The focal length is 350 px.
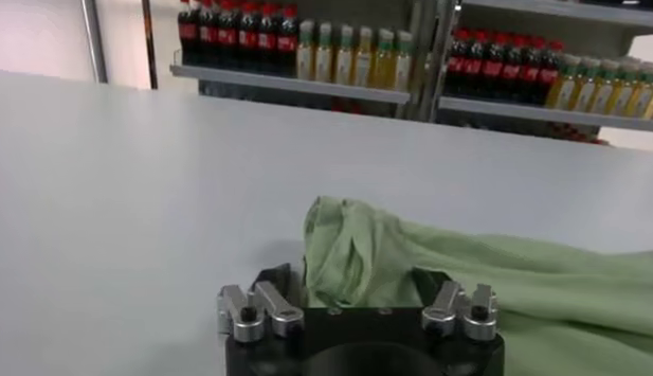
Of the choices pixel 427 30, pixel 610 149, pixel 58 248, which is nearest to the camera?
pixel 58 248

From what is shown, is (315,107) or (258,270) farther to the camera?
(315,107)

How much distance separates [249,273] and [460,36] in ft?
4.15

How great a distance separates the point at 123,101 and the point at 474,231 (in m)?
0.55

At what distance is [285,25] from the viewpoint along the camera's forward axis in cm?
121.9

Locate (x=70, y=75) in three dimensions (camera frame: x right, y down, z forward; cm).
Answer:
(-139.6, -61.0, 191.3)

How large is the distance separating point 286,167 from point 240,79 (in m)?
0.99

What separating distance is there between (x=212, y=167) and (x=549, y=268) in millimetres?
331

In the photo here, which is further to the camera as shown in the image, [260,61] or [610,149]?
[260,61]

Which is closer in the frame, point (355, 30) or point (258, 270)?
point (258, 270)

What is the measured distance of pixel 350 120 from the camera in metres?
0.59

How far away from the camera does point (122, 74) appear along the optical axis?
190.3 cm

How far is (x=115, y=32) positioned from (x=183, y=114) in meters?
1.70

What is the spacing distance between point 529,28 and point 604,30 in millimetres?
332

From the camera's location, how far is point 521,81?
126.9cm

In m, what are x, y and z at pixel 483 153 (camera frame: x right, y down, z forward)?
(0.238, -0.053, 0.525)

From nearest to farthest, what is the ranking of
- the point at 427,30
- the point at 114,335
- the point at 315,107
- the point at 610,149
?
the point at 114,335 → the point at 610,149 → the point at 427,30 → the point at 315,107

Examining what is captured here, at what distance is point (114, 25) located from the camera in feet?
5.91

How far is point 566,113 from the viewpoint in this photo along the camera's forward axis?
4.203 ft

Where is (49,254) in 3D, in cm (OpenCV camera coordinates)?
(-18.8, 4.5, 23.7)

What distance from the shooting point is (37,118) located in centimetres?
45.3

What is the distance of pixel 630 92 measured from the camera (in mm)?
1262

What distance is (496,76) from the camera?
4.156ft
